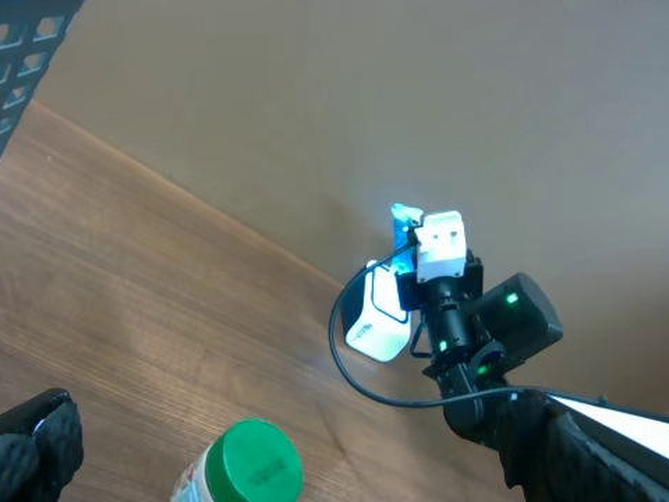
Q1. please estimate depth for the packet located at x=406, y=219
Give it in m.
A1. 0.542 m

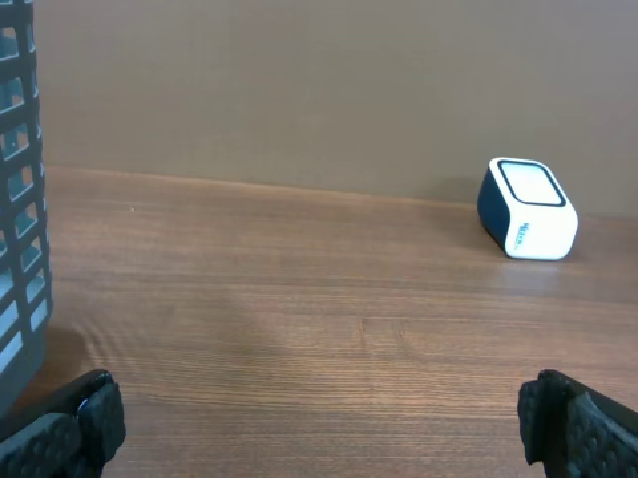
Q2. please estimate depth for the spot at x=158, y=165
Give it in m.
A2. 0.612 m

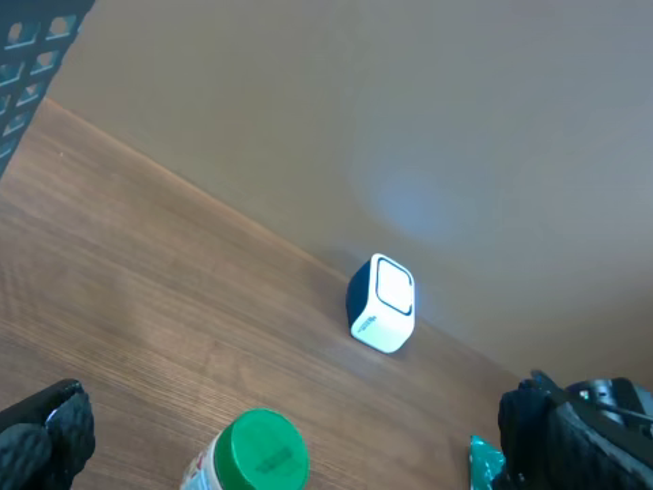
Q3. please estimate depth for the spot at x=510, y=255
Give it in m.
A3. 0.757 m

